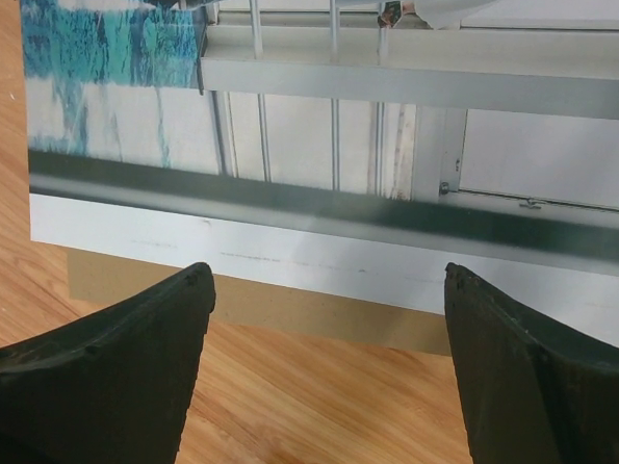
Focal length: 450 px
[request] From where the camera stands, is the point at column 495, row 269 or the point at column 197, row 443 closer? Reply in plain English.
[reply] The closer one is the point at column 495, row 269.
[request] For the log: distance between the point at column 152, row 44 and the point at column 73, row 438? Report lengths in centimeters. Reply in plain English.
[reply] 18.9 cm or so.
[request] the point at column 409, row 307 or the point at column 59, row 131 nearer to camera
Reply in plain English.
[reply] Going with the point at column 409, row 307.
